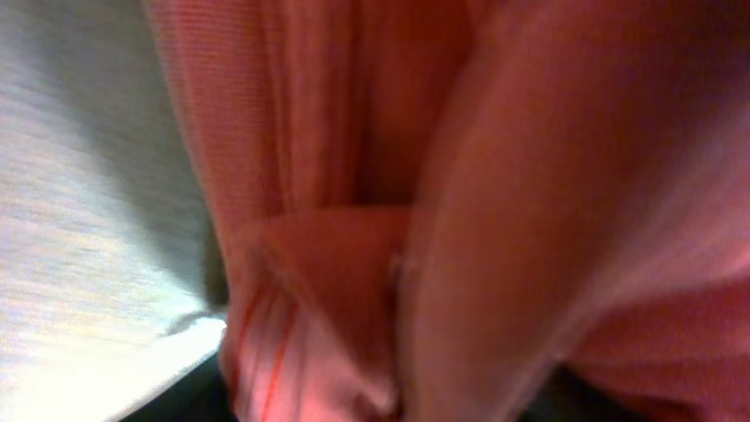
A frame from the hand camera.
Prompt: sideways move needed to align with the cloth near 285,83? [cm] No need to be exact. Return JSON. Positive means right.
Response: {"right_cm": -1}

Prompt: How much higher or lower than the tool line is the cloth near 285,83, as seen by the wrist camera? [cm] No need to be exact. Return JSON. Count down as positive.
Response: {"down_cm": -7}

